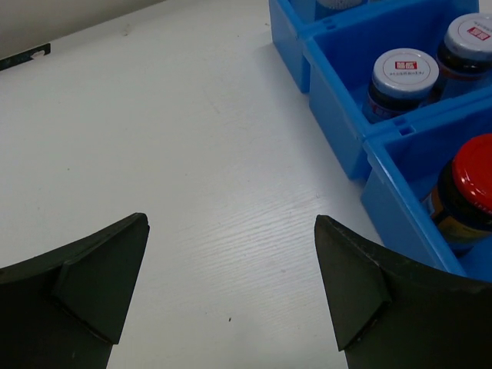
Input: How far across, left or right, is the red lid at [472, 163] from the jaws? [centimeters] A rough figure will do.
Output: right by 17 cm
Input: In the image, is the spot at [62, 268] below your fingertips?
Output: yes
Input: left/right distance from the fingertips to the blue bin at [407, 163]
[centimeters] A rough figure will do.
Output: right by 17 cm
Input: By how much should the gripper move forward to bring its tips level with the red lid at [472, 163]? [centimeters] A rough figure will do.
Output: 6 cm
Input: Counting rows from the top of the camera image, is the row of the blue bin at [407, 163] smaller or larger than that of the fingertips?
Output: smaller
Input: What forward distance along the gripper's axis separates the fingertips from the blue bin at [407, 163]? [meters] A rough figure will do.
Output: 0.13 m
